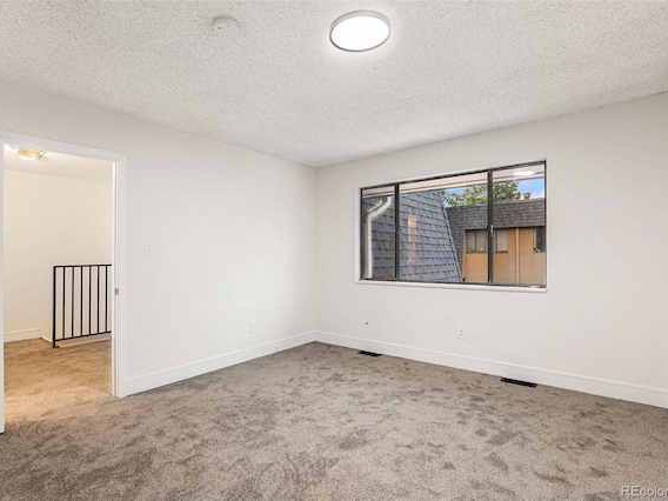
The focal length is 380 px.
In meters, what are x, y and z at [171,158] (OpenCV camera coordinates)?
(-1.59, -0.90, 3.61)

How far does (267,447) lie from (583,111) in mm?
3686

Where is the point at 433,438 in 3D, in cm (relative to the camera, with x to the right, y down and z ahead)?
(65, 123, 250)

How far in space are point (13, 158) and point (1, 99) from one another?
2650mm

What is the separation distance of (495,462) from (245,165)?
3671mm

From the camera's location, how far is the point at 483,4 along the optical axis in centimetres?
189

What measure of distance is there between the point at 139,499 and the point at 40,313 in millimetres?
5146

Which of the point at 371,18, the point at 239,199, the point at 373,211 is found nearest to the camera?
the point at 371,18

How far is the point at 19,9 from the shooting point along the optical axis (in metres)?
1.86

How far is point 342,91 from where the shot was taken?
9.41 ft

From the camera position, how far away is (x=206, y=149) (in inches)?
155

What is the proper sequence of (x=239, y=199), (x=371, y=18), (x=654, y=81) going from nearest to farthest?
(x=371, y=18) → (x=654, y=81) → (x=239, y=199)

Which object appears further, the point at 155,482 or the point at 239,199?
the point at 239,199

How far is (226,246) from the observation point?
414 cm

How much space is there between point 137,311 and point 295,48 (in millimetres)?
2567

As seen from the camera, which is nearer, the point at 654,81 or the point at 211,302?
the point at 654,81

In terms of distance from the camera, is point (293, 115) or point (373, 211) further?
point (373, 211)

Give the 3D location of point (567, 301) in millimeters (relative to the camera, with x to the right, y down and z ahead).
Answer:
(2069, 454, 3422)

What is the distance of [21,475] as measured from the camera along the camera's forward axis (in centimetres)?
201

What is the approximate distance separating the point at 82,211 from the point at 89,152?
3572mm

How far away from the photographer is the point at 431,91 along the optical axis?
2.88 m

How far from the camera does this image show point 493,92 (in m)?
2.92

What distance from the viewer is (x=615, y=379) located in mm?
3204
